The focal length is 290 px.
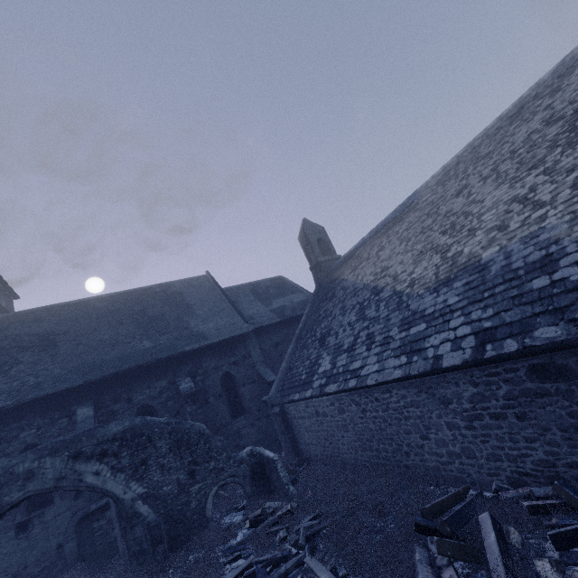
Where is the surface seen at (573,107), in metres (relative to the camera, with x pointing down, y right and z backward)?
(-4.48, 6.99, -7.12)

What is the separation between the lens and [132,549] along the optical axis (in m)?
8.88

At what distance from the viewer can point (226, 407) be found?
618 inches

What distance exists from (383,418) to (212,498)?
260 inches

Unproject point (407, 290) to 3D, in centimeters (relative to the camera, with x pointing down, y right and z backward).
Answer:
(4, 377, -916)

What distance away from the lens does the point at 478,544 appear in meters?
4.72

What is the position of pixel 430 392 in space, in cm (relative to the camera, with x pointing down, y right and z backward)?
(247, 338, -691)

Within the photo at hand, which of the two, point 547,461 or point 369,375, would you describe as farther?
point 369,375

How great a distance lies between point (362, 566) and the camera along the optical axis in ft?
16.9

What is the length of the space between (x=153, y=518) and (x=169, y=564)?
4.40 ft

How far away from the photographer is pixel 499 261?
6.42m

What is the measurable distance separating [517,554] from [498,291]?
14.5 feet

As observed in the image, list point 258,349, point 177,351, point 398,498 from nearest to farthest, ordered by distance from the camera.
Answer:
point 398,498 < point 177,351 < point 258,349

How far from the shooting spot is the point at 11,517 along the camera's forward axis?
437 inches

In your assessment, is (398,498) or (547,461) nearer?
(547,461)

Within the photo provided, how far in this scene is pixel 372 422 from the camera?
29.2 ft

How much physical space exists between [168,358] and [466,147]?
16674 mm

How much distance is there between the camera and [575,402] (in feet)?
15.2

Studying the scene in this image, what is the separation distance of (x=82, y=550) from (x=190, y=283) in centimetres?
1492

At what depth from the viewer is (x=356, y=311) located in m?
11.8

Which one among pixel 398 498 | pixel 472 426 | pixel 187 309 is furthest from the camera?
pixel 187 309

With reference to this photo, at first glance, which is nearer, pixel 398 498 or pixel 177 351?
pixel 398 498

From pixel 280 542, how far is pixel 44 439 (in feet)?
37.3
